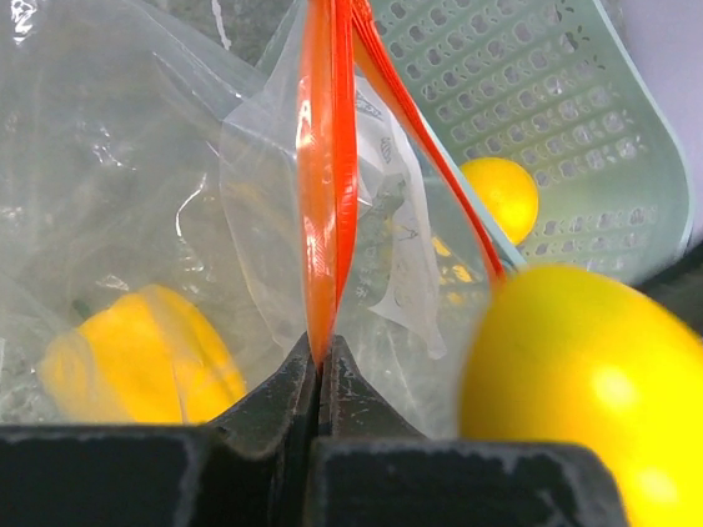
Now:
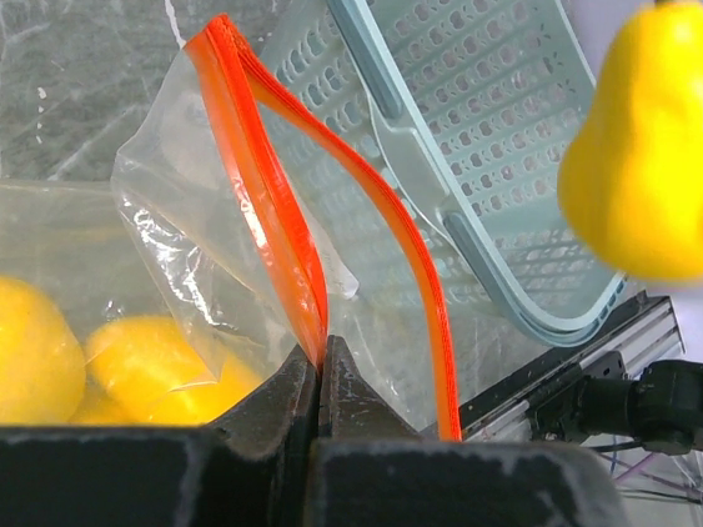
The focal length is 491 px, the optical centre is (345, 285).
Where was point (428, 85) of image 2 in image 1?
[450, 91]
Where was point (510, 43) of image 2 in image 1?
[542, 46]
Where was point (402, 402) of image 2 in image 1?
[428, 424]
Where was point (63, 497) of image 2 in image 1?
on the gripper
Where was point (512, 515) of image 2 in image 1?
on the gripper
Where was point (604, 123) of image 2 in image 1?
moved
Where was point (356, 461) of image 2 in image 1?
on the gripper
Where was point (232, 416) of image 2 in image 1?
on the gripper
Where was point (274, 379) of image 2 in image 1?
on the gripper
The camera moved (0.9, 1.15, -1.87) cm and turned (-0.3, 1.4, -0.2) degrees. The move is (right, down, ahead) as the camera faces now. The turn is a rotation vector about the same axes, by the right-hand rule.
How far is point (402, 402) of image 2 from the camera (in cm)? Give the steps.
Same point in image 1: (428, 424)
Lens distortion: small
Corrected for the turn = (428, 424) rotated by (0.3, -1.4, 0.2) degrees = (415, 421)
Shift in y = 421 - 402 = 19 px
Pixels from centre = 421 - 285 = 136 px
Depth = (focal length * move down - pixels from centre * move ahead) / shift = (491 * 1.15 - 136 * (-1.87)) / 19 = (564.65 - (-254.32)) / 19 = 818.97 / 19 = 43.1 cm
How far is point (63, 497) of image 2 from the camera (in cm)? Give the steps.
Same point in image 1: it moves with the camera, so can't triangulate
Depth ~ 3.1 cm
